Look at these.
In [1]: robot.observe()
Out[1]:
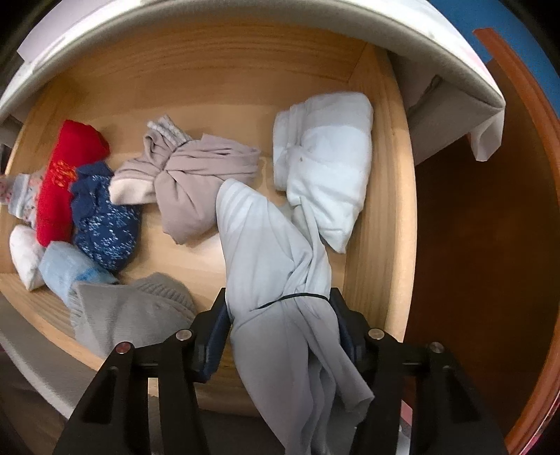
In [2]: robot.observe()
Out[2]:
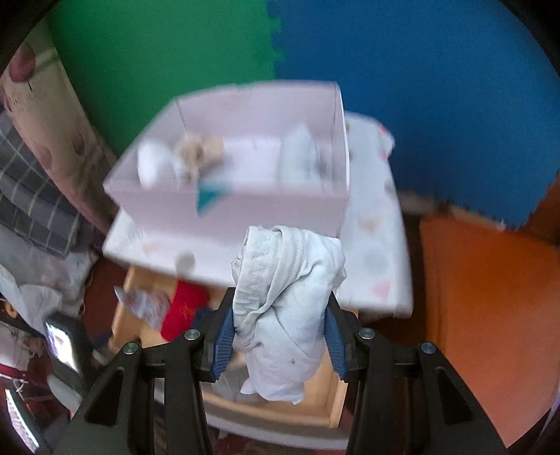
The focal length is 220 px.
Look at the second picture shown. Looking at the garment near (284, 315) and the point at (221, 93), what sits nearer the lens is the garment near (284, 315).
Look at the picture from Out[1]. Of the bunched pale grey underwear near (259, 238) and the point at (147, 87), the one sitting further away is the point at (147, 87).
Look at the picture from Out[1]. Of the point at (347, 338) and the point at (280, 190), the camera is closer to the point at (347, 338).
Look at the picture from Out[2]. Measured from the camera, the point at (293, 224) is 0.23 m away.
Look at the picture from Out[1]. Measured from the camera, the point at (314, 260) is 0.10 m away.
